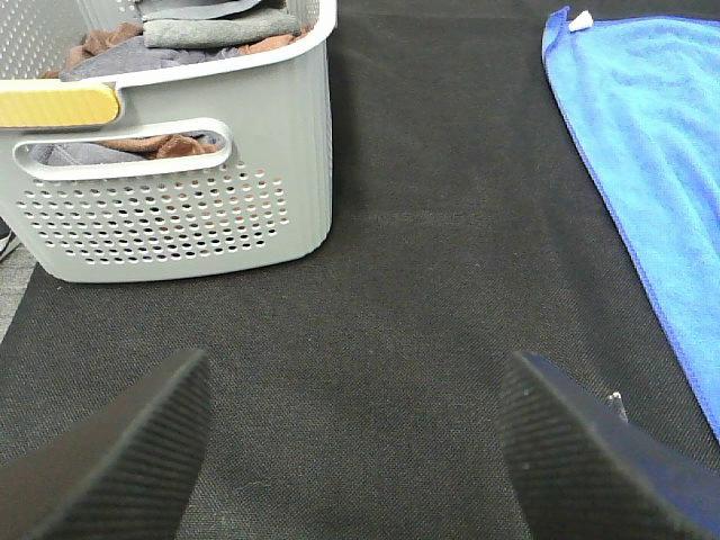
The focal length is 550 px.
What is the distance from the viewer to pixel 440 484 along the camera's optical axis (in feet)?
1.114

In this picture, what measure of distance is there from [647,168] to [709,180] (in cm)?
5.0

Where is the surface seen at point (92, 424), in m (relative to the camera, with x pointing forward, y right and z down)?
(0.085, -0.040, 0.027)

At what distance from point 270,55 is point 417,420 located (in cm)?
24.2

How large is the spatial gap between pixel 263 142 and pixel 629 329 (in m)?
0.291

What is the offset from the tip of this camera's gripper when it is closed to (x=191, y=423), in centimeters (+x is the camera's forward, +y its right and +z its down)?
(-1.4, -3.2, 0.2)

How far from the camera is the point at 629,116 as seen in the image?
1.828 ft

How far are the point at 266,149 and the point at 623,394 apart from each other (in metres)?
0.285

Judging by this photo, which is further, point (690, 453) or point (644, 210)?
point (644, 210)

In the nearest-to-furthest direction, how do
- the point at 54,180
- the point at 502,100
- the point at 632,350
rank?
the point at 54,180 < the point at 632,350 < the point at 502,100

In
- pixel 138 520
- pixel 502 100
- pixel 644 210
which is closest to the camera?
pixel 138 520

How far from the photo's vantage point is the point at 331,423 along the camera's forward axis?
36.6 centimetres

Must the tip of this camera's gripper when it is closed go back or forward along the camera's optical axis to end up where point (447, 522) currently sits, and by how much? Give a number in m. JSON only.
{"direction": "forward", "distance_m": 0.205}

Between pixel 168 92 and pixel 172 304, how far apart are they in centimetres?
18.8

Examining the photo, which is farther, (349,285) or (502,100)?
(502,100)

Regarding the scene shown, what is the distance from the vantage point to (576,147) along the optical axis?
53.4 cm

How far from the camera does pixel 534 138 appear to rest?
0.545 m

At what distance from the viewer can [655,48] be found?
626mm

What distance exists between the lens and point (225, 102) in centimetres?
31.0

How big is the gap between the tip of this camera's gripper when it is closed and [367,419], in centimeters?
26.0

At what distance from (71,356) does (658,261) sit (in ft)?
1.476

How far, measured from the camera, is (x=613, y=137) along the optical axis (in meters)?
0.540

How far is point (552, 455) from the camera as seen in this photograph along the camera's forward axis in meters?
0.095

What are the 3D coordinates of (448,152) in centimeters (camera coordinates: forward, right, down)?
(53.4, 8.7, -9.0)

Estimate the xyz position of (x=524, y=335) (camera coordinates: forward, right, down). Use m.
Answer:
(0.404, 0.121, 0.066)

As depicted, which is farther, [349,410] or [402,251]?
[402,251]

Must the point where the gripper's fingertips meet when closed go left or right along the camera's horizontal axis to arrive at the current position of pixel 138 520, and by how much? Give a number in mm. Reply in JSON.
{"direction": "left", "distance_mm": 33}
